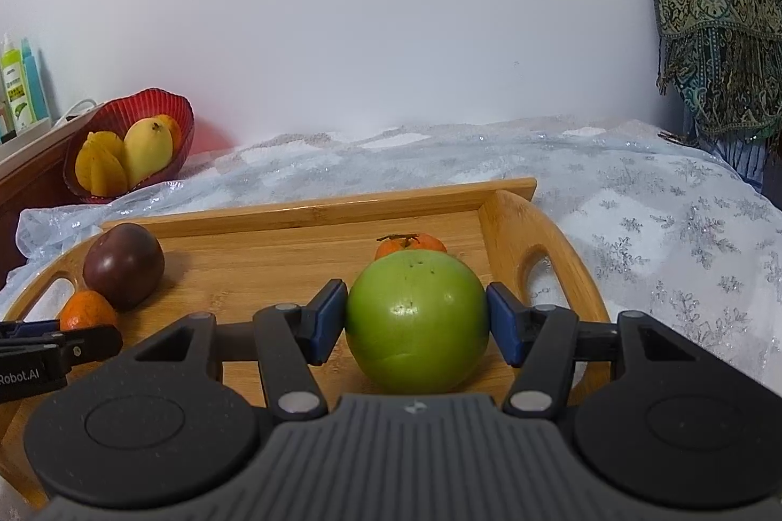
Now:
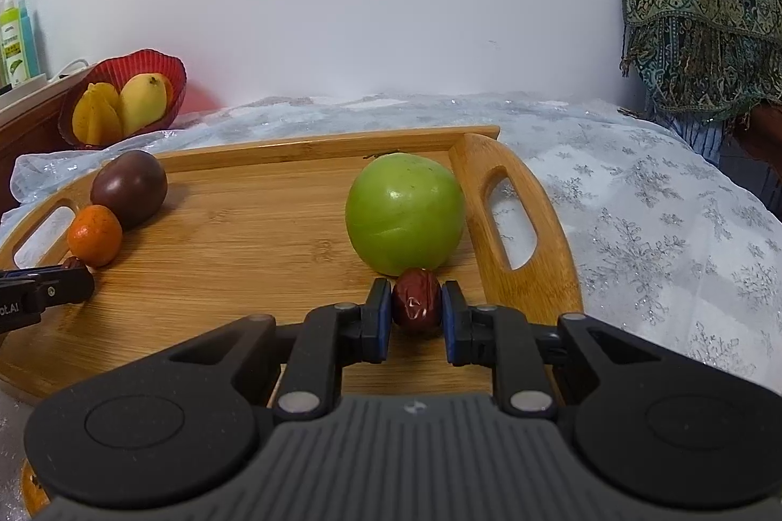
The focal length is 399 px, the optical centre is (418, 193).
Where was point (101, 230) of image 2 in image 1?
[94, 321]
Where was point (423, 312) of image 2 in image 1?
hidden
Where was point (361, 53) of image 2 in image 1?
[378, 83]
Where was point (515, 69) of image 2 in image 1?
[545, 92]
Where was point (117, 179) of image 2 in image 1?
[109, 257]
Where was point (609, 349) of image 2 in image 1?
on the gripper
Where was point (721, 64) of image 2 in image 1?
[762, 76]
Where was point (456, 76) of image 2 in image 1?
[482, 102]
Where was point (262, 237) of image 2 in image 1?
hidden
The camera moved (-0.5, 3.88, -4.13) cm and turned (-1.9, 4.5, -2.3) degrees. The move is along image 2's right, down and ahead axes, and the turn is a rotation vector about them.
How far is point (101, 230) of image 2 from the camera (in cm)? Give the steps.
Same point in image 1: (94, 321)
Lens distortion: too large to triangulate
Depth: about 19.4 cm
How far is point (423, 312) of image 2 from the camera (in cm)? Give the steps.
Same point in image 1: hidden, so can't triangulate
Depth: about 13.4 cm
